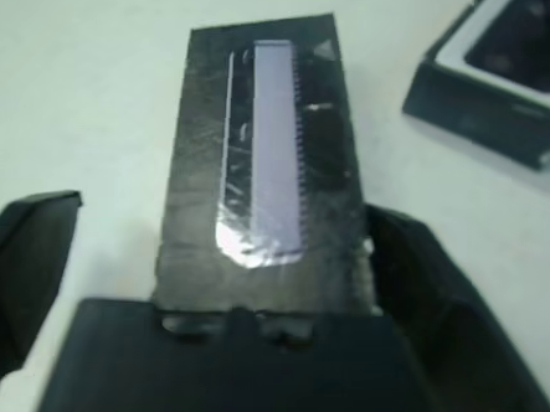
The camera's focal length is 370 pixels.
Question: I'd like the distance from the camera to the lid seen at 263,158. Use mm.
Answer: Close to 101 mm.

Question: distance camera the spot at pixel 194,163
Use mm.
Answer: That's 100 mm.

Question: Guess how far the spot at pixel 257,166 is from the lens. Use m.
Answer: I'd say 0.099 m.

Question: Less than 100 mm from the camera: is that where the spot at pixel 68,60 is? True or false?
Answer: False

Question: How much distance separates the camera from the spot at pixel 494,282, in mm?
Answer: The spot at pixel 494,282 sits about 118 mm away.

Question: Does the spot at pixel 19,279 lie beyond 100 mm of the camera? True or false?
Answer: False

